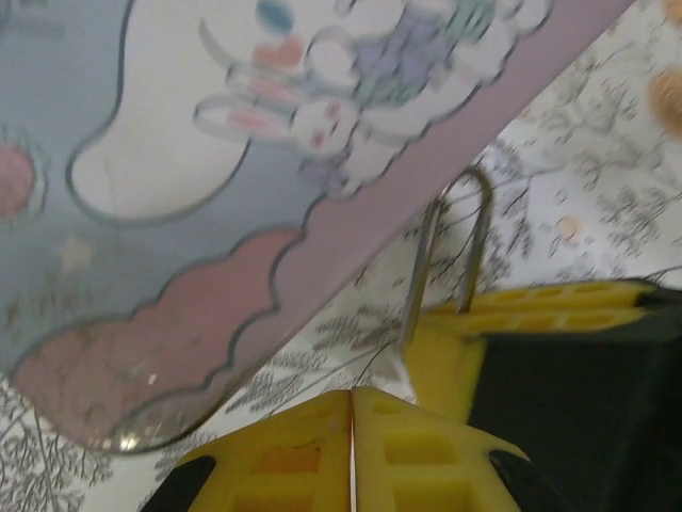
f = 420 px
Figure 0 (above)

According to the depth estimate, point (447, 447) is 67 mm from the camera.
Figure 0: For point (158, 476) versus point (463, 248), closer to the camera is point (158, 476).
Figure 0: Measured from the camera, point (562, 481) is 88 mm away.
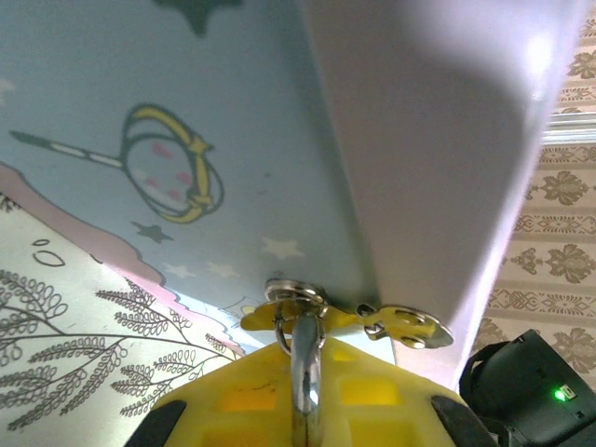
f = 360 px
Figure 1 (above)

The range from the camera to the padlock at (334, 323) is 84 mm.
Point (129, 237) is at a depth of 69 mm.
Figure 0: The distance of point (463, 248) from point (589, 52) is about 119 mm.
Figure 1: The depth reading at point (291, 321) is 79 mm.
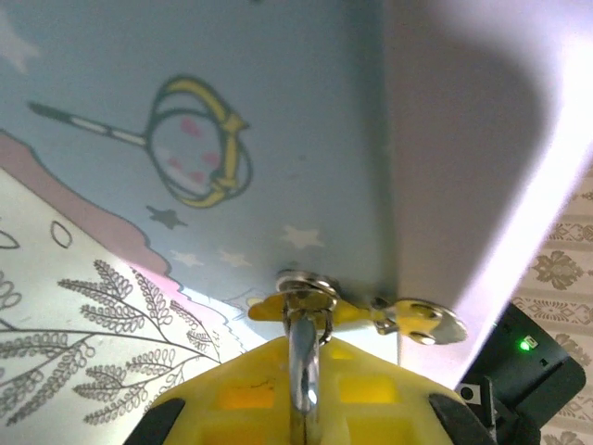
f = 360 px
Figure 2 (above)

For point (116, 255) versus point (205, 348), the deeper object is point (205, 348).
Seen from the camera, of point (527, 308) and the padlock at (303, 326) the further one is point (527, 308).
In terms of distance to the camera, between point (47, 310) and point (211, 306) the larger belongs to point (211, 306).
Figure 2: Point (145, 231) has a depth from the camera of 69 mm.
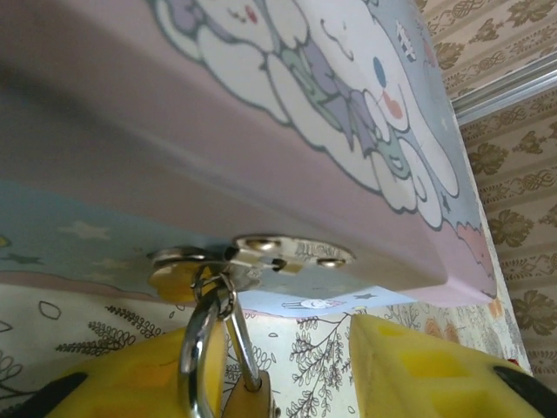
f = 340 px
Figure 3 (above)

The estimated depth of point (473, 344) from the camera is 310 mm.
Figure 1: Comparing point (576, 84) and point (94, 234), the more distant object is point (576, 84).
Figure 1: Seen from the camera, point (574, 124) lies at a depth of 660 mm.
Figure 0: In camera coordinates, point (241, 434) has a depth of 70 mm.
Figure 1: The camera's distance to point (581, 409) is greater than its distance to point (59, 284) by 133 mm.
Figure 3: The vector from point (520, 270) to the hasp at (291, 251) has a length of 648 mm.
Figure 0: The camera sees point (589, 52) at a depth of 192 mm.
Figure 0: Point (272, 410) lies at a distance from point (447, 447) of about 81 mm.
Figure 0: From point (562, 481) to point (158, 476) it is 111 mm.
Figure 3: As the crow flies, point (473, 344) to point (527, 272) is 327 mm.
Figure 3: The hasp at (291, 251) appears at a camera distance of 49 mm.
